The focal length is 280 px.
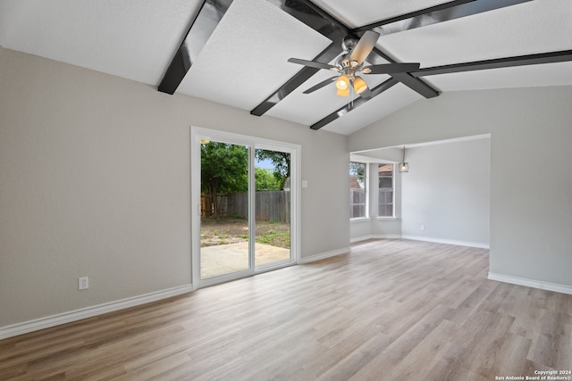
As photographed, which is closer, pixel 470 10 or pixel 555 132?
pixel 470 10

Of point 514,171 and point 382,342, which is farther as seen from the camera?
point 514,171

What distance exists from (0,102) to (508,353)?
4817mm

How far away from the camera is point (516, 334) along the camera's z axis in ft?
8.35

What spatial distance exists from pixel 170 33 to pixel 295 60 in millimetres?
1211

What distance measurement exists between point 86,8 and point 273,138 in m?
2.85

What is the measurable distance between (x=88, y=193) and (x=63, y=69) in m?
1.26

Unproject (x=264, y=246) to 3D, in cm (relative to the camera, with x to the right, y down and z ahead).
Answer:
(-36, 95, 471)

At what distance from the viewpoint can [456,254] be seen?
5770 mm

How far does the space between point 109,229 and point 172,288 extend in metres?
1.05

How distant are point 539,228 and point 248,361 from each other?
419 cm

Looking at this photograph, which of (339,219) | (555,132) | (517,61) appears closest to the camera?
(517,61)

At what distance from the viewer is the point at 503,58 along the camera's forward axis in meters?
3.15

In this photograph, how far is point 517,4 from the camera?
225 cm

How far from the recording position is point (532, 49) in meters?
2.89

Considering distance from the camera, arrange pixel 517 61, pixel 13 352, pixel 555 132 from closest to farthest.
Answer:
pixel 13 352
pixel 517 61
pixel 555 132

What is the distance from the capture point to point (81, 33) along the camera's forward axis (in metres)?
2.45

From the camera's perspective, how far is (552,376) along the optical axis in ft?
6.46

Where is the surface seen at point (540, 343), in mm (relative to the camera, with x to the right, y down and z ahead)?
(2179, 1317, 2381)

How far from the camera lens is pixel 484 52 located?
10.0 ft

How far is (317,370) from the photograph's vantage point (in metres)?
2.03

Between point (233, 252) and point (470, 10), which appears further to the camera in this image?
point (233, 252)

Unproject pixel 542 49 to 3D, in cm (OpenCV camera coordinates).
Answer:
(265, -146, 287)
